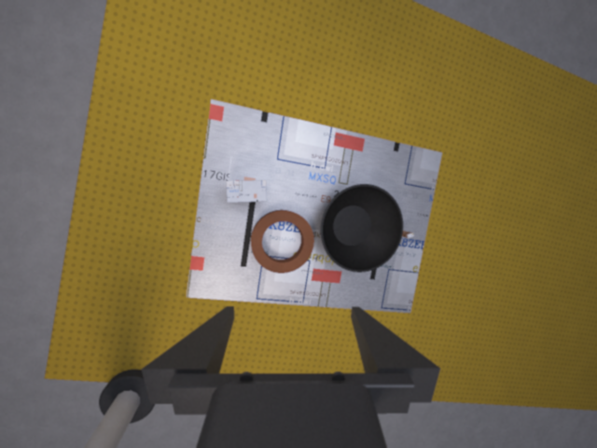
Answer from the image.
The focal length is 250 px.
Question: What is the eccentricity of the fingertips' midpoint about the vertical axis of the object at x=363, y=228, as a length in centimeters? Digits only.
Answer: 18.0

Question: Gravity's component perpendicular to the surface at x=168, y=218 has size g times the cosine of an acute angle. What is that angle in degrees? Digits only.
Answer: 0

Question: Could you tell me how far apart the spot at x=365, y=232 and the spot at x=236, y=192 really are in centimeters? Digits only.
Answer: 27.2

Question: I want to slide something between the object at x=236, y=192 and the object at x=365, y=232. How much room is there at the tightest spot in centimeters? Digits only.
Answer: 10.2

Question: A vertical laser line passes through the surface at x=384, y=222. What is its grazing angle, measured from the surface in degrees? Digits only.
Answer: 41

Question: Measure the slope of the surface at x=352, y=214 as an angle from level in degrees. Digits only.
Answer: 0

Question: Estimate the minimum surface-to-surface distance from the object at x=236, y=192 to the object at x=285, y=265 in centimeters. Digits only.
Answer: 2.4

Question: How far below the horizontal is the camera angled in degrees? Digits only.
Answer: 77

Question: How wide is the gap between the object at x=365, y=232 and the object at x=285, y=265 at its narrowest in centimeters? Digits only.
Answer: 1.7

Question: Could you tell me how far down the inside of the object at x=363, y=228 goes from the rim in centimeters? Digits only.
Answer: 4.8

